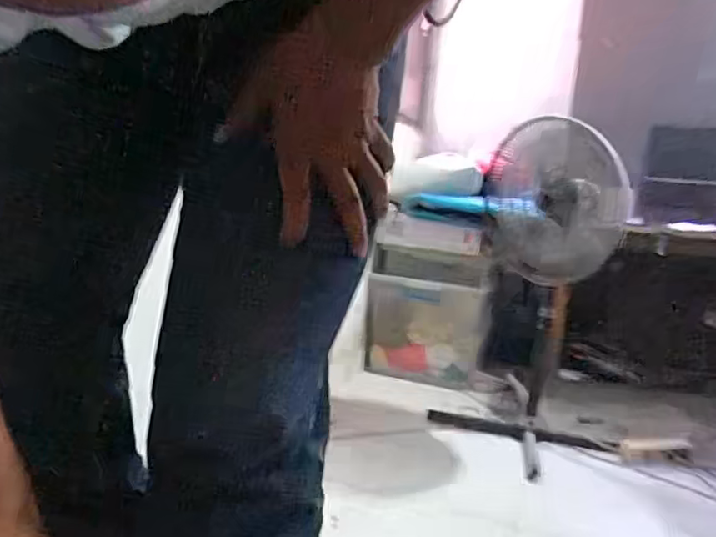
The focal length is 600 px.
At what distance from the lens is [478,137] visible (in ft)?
7.107

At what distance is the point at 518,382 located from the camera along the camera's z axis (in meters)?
1.896

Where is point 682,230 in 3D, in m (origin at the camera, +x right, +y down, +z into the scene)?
(1.088, -0.127, 2.020)

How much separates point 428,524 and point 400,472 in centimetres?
18.3

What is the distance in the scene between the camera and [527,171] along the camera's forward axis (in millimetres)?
1686

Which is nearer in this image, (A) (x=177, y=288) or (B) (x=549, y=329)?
(A) (x=177, y=288)

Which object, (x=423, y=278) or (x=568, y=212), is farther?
(x=423, y=278)

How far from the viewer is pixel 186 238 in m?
0.503

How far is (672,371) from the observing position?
1.993 metres

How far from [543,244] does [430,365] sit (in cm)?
64.4

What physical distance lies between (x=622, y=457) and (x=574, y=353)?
527mm

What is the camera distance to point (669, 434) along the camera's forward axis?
1759mm

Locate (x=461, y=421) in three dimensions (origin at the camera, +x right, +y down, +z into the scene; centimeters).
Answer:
(32.2, 47.6, 187.2)

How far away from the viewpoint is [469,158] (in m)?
2.147

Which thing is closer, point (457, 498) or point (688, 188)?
point (457, 498)

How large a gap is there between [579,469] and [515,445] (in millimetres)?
180

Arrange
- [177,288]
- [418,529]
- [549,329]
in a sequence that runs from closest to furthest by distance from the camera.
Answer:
[177,288] < [418,529] < [549,329]

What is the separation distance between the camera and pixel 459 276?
2037 millimetres

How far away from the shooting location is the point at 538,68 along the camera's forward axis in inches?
85.64

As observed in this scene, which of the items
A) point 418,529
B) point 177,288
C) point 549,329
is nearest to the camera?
point 177,288

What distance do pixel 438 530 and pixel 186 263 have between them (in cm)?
125.8

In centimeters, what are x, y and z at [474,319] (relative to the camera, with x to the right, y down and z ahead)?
(41.0, 18.0, 211.1)
